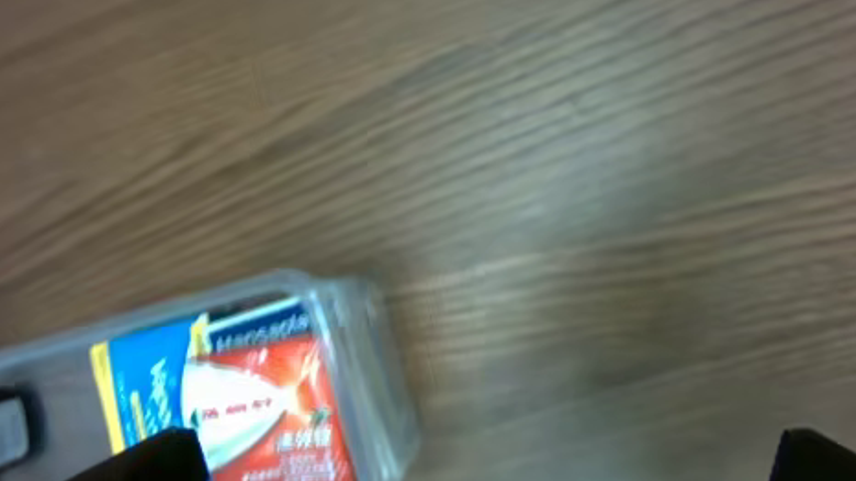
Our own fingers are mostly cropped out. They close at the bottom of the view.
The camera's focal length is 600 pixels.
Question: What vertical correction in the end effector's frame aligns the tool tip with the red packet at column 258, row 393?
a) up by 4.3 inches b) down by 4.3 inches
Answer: b

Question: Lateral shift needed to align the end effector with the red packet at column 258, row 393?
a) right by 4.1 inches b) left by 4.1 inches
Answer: b

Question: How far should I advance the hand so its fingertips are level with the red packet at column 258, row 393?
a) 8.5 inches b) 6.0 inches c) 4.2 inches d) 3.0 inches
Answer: b

